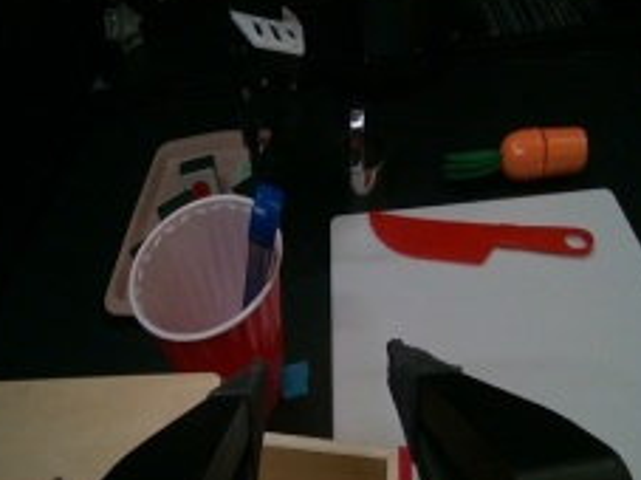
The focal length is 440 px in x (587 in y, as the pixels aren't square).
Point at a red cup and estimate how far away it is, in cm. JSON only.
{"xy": [207, 289], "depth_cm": 32.8}
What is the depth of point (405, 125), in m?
0.498
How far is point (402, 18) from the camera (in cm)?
52.3
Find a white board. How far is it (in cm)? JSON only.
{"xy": [520, 331], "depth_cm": 33.3}
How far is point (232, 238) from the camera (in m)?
0.313
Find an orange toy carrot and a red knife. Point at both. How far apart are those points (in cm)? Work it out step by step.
Orange toy carrot: pixel (537, 151), depth ≈ 40.1 cm
Red knife: pixel (481, 241), depth ≈ 38.5 cm
Offset across the image ≈ 8.8 cm
Depth offset = 40.1 - 38.5 = 1.6 cm
Total distance = √(offset across the image² + depth offset²) = √(8.8² + 1.6²) = 8.9 cm
